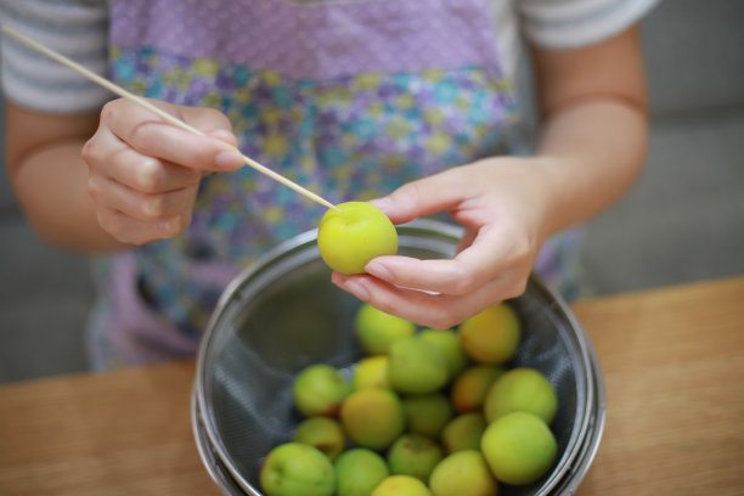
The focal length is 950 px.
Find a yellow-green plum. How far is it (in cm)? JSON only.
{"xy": [355, 236], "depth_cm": 47.3}
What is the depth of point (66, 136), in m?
0.653
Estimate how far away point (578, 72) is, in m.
0.704
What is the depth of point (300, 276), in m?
0.601
